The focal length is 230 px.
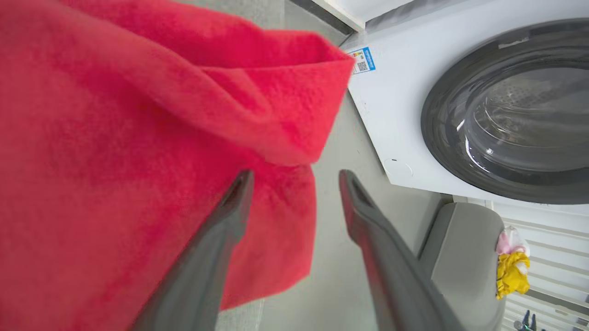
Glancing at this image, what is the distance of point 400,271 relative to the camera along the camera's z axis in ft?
0.20

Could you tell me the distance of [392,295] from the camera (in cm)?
5.8
